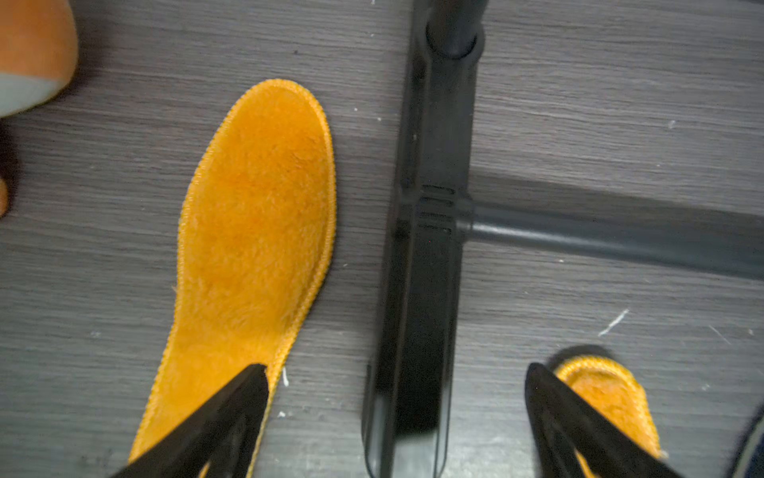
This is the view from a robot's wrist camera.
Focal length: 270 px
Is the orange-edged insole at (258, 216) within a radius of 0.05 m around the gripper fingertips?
nope
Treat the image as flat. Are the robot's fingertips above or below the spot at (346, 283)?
below
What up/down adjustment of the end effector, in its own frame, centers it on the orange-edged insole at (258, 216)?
0.030 m up
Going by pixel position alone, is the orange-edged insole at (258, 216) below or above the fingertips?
above
